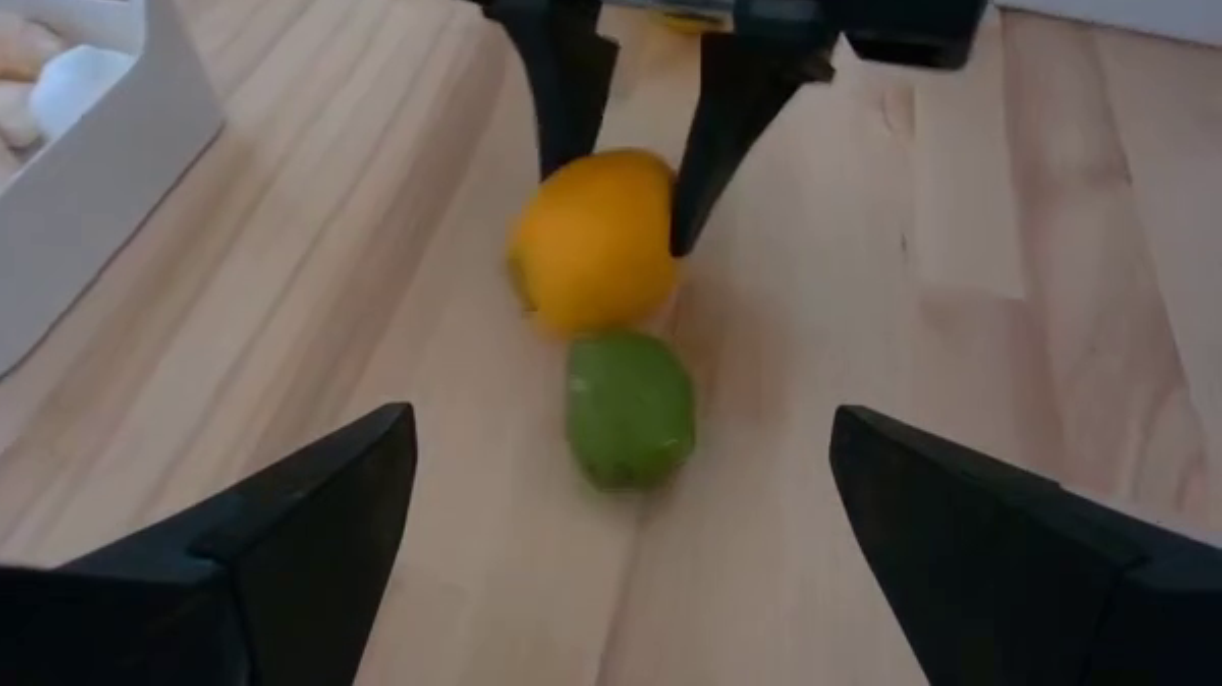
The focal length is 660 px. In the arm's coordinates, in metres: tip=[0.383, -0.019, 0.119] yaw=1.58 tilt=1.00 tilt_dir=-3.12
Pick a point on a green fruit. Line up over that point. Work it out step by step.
Green fruit: pixel (632, 424)
Going straight down, the gripper lands at: (615, 618)
Error right in the picture ≈ 0.005 m
Error up in the picture ≈ 0.046 m
Picture right, in the arm's axes = (cos(yaw), sin(yaw)) = (cos(1.58), sin(1.58)) = (-0.009, 1.000)
Picture up, in the arm's axes = (-sin(yaw), cos(yaw)) = (-1.000, -0.009)
Move = error right · picture right + error up · picture up = 0.005 · (-0.009, 1.000) + 0.046 · (-1.000, -0.009) = (-0.046, 0.005) m
New position = tip + move = (0.383, -0.019) + (-0.046, 0.005) = (0.337, -0.014) m
Distance to move = √((-0.046)² + 0.005²) = 0.046 m
Lined up before the move (within 0.02 m)? 0.046 ≥ 0.02, so no
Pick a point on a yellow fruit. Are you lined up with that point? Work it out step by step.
Yellow fruit: pixel (595, 267)
Going straight down, the gripper lands at: (615, 618)
Error right in the picture ≈ -0.005 m
Error up in the picture ≈ 0.097 m
Picture right, in the arm's axes = (cos(yaw), sin(yaw)) = (cos(1.58), sin(1.58)) = (-0.009, 1.000)
Picture up, in the arm's axes = (-sin(yaw), cos(yaw)) = (-1.000, -0.009)
Move = error right · picture right + error up · picture up = -0.005 · (-0.009, 1.000) + 0.097 · (-1.000, -0.009) = (-0.097, -0.006) m
New position = tip + move = (0.383, -0.019) + (-0.097, -0.006) = (0.286, -0.025) m
Distance to move = √((-0.097)² + (-0.006)²) = 0.097 m
Lined up (within 0.02 m)? 0.097 ≥ 0.02, so no
